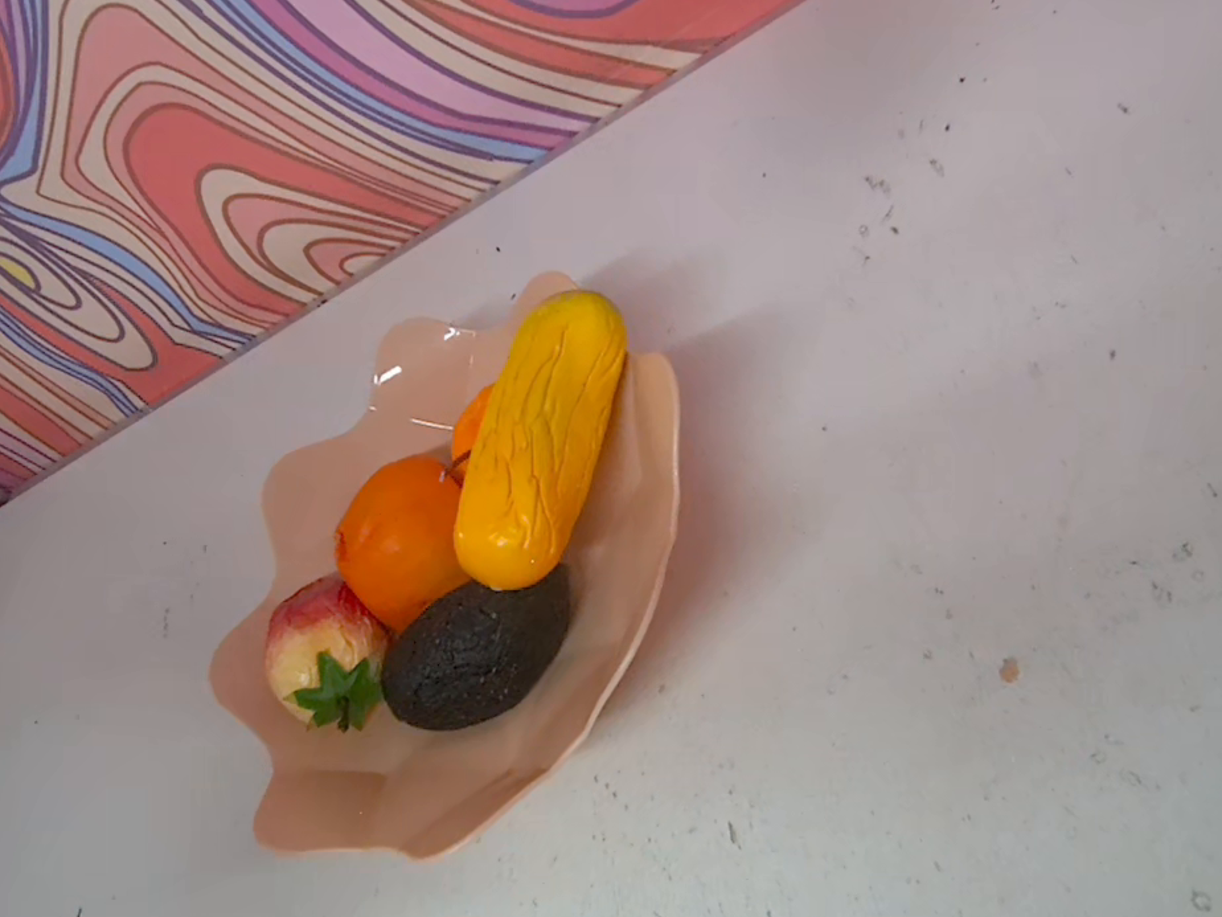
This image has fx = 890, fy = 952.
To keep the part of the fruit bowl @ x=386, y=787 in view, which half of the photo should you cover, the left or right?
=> right
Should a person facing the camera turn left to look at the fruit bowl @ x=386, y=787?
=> no
